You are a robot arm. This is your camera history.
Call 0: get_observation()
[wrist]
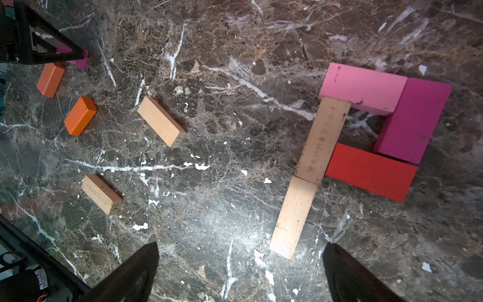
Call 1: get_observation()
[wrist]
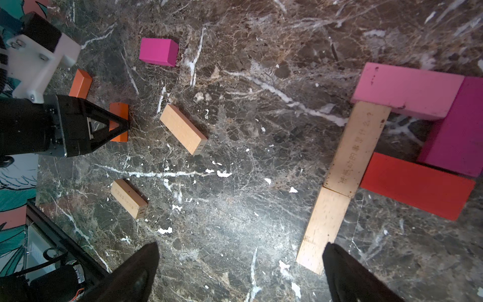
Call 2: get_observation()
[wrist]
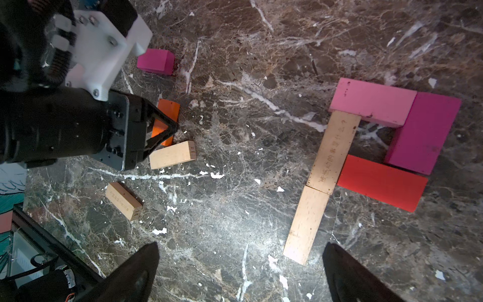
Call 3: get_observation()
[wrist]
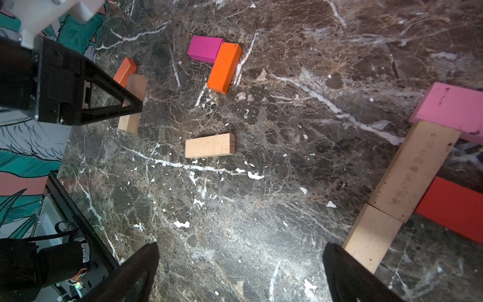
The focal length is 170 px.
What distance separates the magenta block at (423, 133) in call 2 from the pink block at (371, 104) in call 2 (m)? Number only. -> 0.044
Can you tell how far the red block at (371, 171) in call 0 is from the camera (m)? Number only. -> 0.145
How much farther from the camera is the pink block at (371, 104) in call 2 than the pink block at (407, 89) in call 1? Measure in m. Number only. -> 0.024
